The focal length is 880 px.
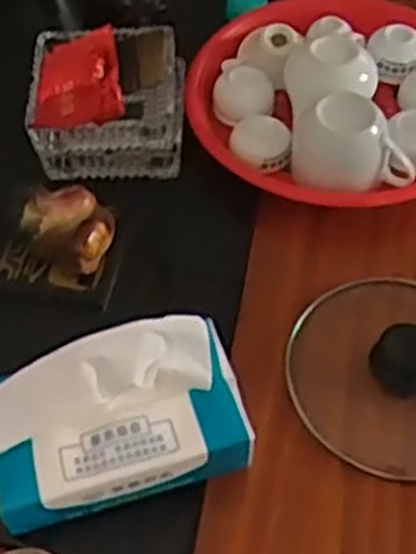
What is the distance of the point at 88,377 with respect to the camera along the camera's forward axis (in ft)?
1.74

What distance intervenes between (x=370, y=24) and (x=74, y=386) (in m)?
0.46

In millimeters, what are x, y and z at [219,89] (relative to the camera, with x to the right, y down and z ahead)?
(10, -162, 749)

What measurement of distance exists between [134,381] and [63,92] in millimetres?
274

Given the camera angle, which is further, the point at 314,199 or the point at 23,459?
the point at 314,199

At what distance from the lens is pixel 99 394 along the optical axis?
53.3cm

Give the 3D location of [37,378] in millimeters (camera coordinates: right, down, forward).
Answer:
(-101, 60, 525)

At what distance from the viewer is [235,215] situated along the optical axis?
0.69m

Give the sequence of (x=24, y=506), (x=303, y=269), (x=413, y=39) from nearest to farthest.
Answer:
(x=24, y=506), (x=303, y=269), (x=413, y=39)

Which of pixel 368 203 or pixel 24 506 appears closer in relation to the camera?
pixel 24 506

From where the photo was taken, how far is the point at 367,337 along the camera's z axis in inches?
24.67

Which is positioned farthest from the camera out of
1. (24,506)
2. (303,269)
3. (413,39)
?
(413,39)

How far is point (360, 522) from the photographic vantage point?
562mm

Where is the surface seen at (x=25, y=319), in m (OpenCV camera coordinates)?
(-0.135, 0.031, 0.647)

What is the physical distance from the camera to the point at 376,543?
1.823 feet

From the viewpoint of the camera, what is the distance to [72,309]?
0.66m

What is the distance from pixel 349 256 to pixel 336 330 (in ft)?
0.24

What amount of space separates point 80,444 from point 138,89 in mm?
319

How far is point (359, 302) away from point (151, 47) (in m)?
0.28

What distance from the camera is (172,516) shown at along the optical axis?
570 mm

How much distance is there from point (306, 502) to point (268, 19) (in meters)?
0.42

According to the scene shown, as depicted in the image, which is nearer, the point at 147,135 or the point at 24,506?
the point at 24,506

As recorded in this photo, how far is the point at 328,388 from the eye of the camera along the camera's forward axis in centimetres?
59.9
